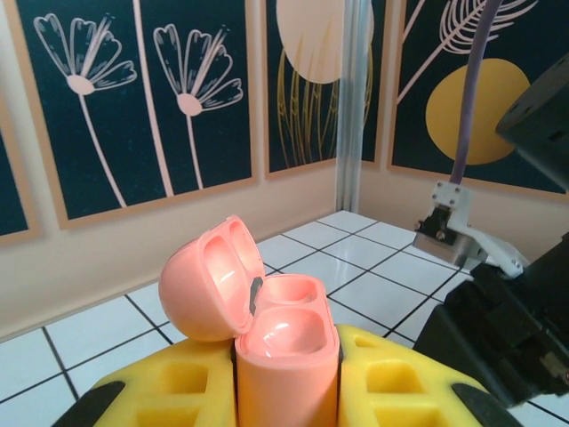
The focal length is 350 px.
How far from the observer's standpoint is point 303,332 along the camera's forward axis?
80mm

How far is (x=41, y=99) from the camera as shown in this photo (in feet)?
1.322

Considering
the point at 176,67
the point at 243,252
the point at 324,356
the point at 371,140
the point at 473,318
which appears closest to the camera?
the point at 324,356

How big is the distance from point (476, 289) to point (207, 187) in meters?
0.467

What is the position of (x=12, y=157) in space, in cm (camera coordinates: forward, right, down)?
(39.8, -30.9, -6.7)

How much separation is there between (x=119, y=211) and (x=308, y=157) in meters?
0.396

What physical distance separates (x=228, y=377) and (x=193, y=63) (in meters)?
0.535

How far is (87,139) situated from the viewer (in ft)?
1.465

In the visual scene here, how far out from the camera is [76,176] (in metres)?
0.448

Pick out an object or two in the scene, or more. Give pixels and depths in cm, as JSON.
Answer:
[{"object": "pink case", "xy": [284, 343], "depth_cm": 7.7}]

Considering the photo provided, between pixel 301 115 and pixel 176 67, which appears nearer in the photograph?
pixel 176 67

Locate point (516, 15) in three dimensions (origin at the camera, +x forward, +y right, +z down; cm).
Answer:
(54.2, 36.3, -31.1)

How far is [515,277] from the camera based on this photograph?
20.1 cm

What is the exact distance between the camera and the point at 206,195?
0.593 m

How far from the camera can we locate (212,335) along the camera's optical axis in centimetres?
6.8

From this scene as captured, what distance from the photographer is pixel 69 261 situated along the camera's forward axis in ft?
1.533

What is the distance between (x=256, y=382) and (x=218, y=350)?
1.2 cm

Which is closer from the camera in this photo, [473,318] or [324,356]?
[324,356]
